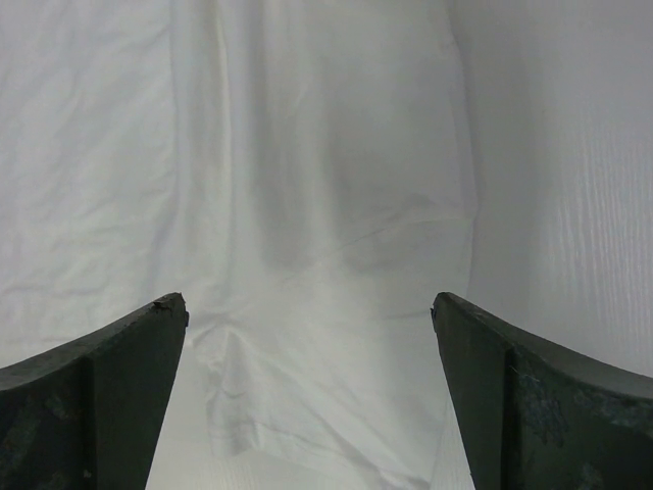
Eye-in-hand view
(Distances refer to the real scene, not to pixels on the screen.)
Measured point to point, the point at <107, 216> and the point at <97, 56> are 4 inches apart.
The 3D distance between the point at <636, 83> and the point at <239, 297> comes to 10 inches.
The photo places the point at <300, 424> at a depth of 12 inches.
